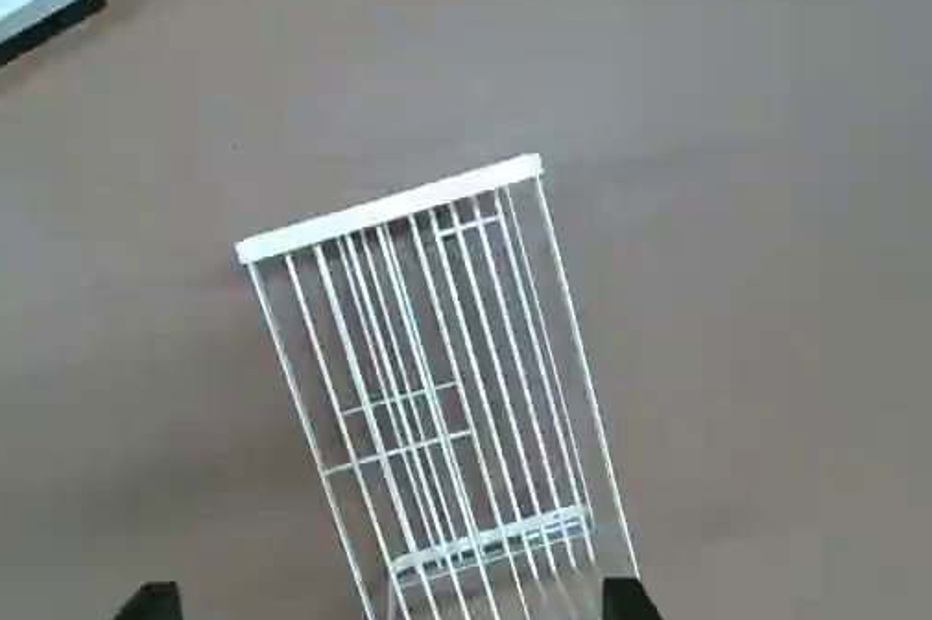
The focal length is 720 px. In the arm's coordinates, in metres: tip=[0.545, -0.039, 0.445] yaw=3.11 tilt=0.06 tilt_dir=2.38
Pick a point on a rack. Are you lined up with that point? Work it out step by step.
Rack: at (436, 423)
Going straight down, the gripper lands at: (405, 319)
Error right in the picture: about 0.024 m
Error up in the picture: about -0.087 m
Picture right, in the arm's axes = (cos(yaw), sin(yaw)) = (cos(3.11), sin(3.11)) = (-1.000, 0.032)
Picture up, in the arm's axes = (-sin(yaw), cos(yaw)) = (-0.032, -1.000)
Move = error right * picture right + error up * picture up = 0.024 * (-1.000, 0.032) + (-0.087) * (-0.032, -1.000) = (-0.021, 0.088) m
Goal = tip + move = (0.545, -0.039) + (-0.021, 0.088) = (0.524, 0.049) m
Distance to move = sqrt((-0.021)^2 + 0.088^2) = 0.090 m
Lined up (within 0.02 m)? 0.090 >= 0.02, so no
